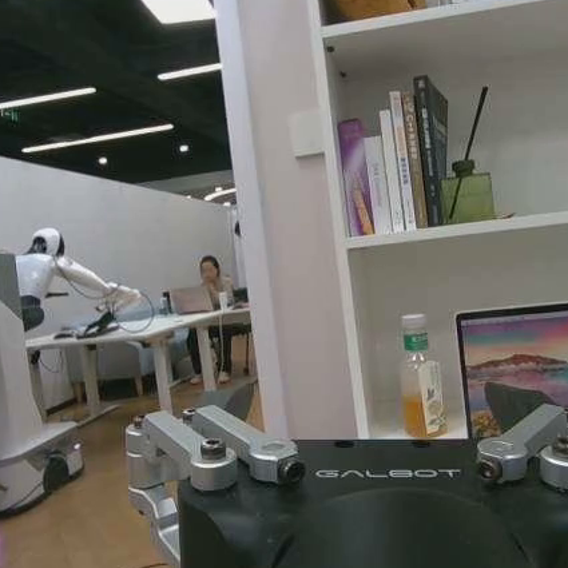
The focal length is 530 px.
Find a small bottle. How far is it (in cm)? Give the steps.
Location: (424, 409)
Endpoints: (401, 377), (439, 374)
Apparent span = √((439 - 401)² + (377 - 374)²) = 38 px
Real span ≈ 6.4 cm
Distance = focal length · real span / apparent span = 530 · 6.4 / 38 = 89.3 cm
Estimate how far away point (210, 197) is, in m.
6.948
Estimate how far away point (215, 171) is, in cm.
680.3
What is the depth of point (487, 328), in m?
0.759
